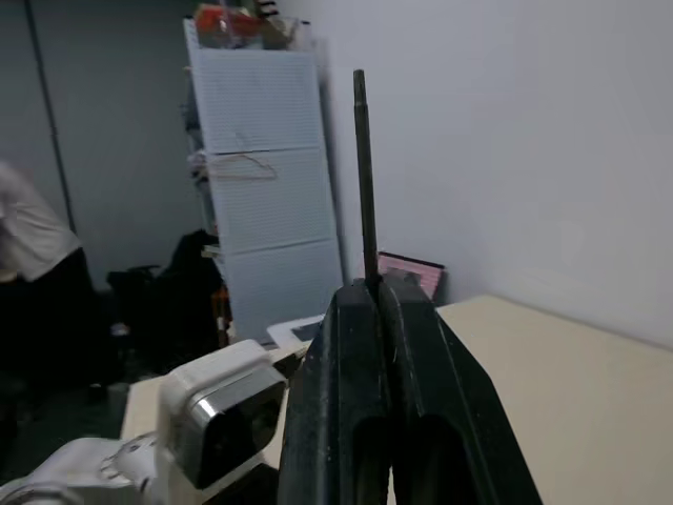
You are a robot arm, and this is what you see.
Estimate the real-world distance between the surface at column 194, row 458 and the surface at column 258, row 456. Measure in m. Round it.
Close to 0.04 metres.
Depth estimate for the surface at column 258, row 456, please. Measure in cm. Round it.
Estimated at 19 centimetres.
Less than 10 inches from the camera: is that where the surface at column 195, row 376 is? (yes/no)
Yes
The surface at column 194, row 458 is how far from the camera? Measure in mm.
It's 158 millimetres away.
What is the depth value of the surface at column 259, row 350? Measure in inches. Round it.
Roughly 7 inches.
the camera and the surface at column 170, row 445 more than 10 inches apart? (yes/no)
No
